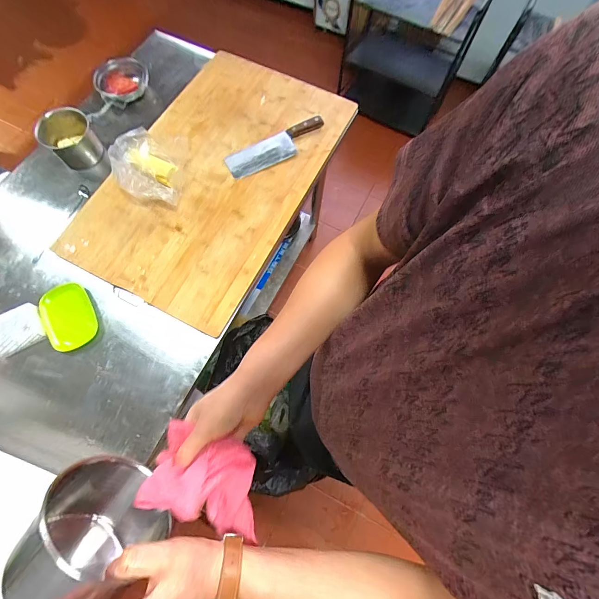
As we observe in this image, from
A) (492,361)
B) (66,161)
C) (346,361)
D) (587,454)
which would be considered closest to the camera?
(587,454)

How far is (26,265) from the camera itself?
2.804 feet

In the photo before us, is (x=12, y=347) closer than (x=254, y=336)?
Yes

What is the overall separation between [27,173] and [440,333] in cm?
121.4

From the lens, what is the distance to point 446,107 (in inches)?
68.57

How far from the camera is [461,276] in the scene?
0.784 feet

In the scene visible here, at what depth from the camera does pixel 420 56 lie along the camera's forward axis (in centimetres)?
196.1

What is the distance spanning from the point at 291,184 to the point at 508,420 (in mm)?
836

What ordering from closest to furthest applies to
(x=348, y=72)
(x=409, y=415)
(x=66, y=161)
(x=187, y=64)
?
(x=409, y=415), (x=66, y=161), (x=187, y=64), (x=348, y=72)

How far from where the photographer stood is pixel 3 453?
2.118ft

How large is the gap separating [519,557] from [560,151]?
0.832ft

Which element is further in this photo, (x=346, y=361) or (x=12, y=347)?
(x=12, y=347)

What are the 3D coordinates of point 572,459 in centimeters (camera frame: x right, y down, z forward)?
(16.0, 9.4, 18.5)

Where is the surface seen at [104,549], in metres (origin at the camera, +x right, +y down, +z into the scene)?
(-0.234, 0.300, 0.382)

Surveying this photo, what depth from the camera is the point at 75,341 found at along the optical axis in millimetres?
762

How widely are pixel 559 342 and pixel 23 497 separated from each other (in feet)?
2.901

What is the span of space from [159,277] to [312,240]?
3.475 ft

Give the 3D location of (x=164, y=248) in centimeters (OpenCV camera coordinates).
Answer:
(-36.0, -13.5, 84.5)

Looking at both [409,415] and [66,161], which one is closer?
[409,415]

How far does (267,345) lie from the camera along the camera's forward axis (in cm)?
42.1

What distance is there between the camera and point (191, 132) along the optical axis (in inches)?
39.58

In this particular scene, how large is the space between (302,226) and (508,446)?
147.1 centimetres

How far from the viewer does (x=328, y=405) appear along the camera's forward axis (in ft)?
1.397
